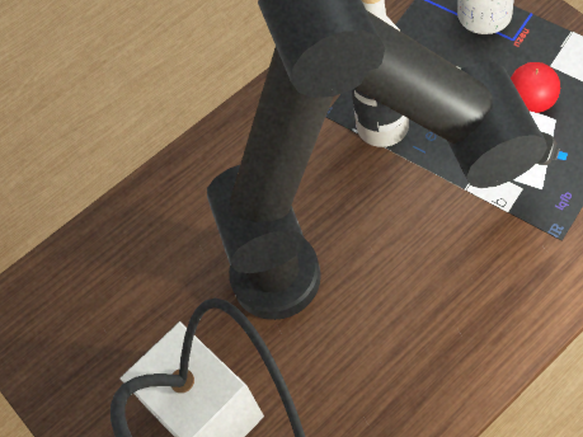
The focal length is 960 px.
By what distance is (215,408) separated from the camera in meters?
1.08

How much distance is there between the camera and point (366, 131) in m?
1.33

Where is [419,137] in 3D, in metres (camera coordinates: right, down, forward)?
(0.181, -0.114, 1.347)

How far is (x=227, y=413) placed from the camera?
1.10 m

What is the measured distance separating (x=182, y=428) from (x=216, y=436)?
0.187 ft

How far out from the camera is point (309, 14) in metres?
0.82

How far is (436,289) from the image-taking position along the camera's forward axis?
1242 millimetres

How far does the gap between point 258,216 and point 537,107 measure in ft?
1.55

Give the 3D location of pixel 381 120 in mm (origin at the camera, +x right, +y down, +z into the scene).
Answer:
(121, -133, 1286)

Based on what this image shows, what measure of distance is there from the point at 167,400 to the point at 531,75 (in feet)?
2.12

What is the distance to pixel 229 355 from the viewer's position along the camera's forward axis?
4.068 ft

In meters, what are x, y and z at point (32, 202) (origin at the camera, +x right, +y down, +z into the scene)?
(-0.635, -0.041, 2.427)

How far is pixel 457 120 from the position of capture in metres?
0.92

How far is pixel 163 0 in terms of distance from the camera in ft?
8.78

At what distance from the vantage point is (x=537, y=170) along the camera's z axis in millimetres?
1176
